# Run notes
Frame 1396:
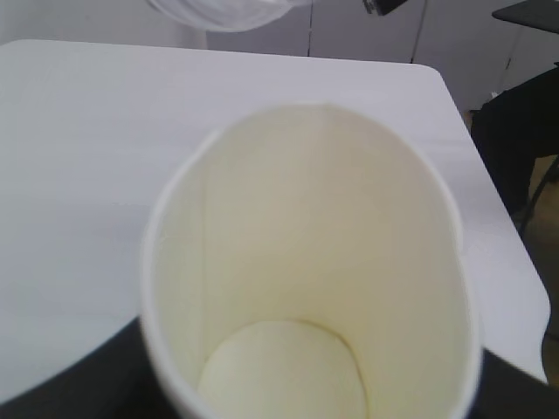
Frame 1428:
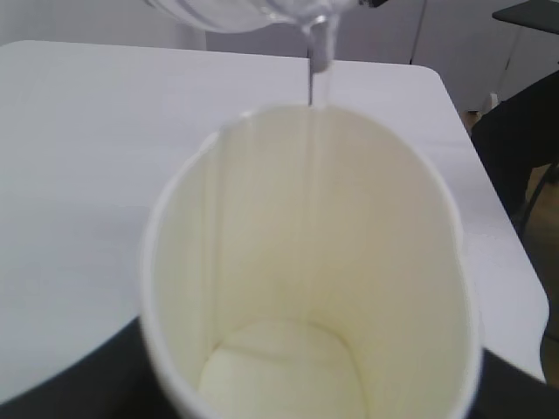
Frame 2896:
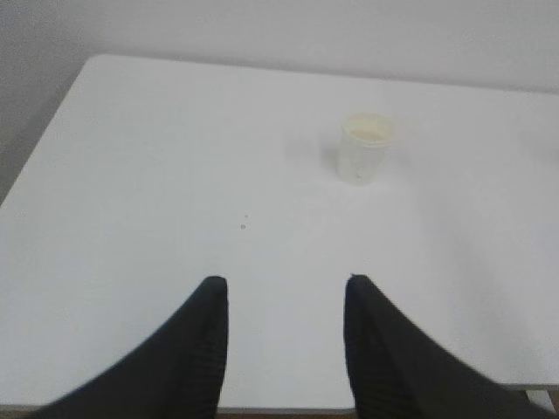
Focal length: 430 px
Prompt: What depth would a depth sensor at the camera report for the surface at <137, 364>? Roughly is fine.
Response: It's roughly 8 cm from the lens.

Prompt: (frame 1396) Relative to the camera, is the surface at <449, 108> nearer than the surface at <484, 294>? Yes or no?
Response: No

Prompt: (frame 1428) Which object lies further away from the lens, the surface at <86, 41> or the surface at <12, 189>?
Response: The more distant is the surface at <86, 41>.

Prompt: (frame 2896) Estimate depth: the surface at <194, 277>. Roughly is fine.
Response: 39 cm from the camera.

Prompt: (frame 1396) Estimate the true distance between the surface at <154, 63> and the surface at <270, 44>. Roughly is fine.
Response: roughly 93 cm

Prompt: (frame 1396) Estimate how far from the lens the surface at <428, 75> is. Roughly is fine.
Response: 54 cm, roughly.

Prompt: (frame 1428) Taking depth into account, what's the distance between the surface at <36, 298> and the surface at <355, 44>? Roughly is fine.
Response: It comes to 133 cm.

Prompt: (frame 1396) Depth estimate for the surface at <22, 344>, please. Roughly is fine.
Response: The surface at <22, 344> sits about 24 cm away.

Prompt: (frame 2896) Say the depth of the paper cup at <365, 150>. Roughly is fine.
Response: Its depth is about 47 cm.

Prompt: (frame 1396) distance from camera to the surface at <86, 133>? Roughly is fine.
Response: 41 cm, roughly.

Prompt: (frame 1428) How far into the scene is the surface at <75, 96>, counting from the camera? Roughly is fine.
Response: Around 47 cm.

